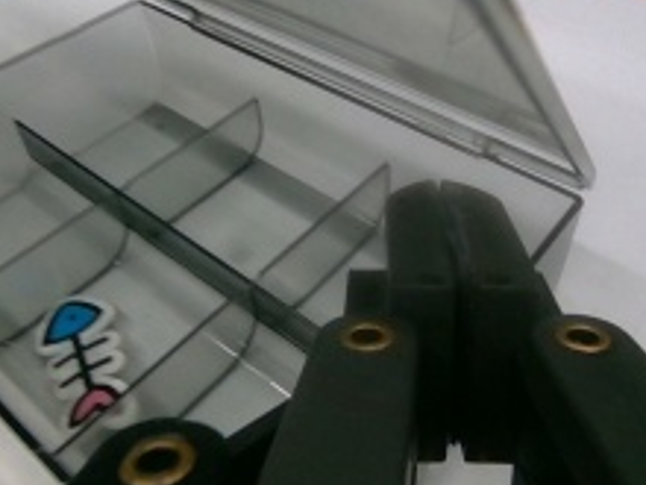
Depth reading at the spot at pixel (1, 19), in inches?
13.2 inches.
If you stretched a string from the spot at pixel (1, 19) straight to the spot at pixel (485, 160), how long would it be, in inches?
11.1 inches.
How far does the spot at pixel (494, 333) lie from the point of view of this shot, in inches?
2.8 inches.
What is the depth value of the spot at pixel (115, 351), in inches?
7.5 inches.
Which of the spot at pixel (221, 98) or the spot at pixel (485, 160) is the shorter distance from the camera?
The spot at pixel (485, 160).
Which of the spot at pixel (115, 154) and the spot at pixel (550, 357) is at the front, depth-wise?
The spot at pixel (550, 357).
